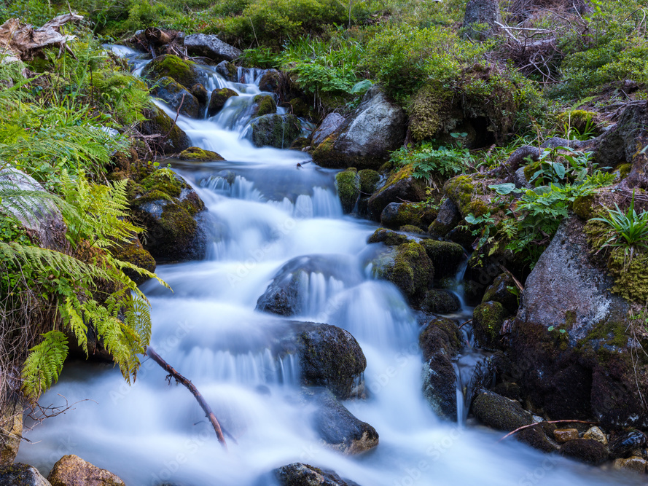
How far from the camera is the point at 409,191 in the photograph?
6611 mm

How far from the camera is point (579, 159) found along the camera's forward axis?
4686 millimetres

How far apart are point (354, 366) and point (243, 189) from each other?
4155 mm

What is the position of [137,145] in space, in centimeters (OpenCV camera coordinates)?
(-277, -145, 630)

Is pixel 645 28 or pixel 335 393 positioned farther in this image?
pixel 645 28

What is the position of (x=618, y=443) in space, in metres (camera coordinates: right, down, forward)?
(2.26, 1.54, 3.14)

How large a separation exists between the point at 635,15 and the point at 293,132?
24.9 ft

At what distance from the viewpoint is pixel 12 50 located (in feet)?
17.5

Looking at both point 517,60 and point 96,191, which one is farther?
point 517,60

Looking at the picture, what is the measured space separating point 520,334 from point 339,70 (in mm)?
8220

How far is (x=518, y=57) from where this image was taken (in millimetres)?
9282

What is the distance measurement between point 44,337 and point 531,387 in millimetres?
3918

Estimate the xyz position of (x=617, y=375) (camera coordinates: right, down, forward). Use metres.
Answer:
(2.34, 1.06, 3.28)

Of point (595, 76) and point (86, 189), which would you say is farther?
point (595, 76)

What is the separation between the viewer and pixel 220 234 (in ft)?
19.7

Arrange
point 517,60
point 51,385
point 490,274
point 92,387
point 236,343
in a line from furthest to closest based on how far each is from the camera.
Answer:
1. point 517,60
2. point 490,274
3. point 236,343
4. point 92,387
5. point 51,385

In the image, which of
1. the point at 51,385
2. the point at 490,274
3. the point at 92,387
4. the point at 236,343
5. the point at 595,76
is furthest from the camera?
the point at 595,76

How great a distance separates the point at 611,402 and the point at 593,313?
2.37ft

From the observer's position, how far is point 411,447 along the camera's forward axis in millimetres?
3556

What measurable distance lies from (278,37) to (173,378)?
12.8 m

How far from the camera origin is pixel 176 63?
11.2 meters

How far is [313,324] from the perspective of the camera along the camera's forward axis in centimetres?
408

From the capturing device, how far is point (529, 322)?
394 centimetres
